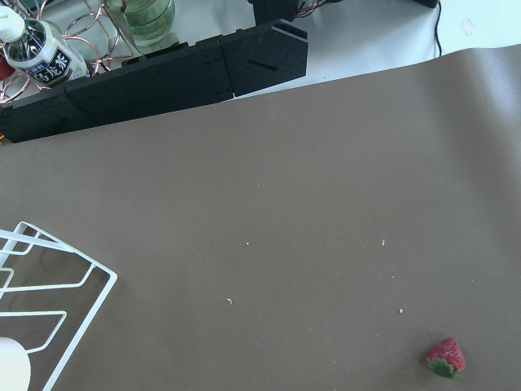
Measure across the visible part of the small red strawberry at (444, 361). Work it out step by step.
True size ≈ 3.2 cm
Endpoints: (430, 369), (461, 353)
Size in the image = sqrt((461 - 430)^2 + (369 - 353)^2) = 35 px
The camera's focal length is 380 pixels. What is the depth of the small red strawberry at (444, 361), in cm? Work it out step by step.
Depth = focal length * true size / size in the image = 380 * 3.2 / 35 = 34.7 cm
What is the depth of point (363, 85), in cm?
45.3
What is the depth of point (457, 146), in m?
0.426
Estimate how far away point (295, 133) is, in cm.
44.4
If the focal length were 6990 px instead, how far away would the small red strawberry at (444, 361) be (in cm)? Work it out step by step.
Depth = focal length * true size / size in the image = 6990 * 3.2 / 35 = 639.1 cm
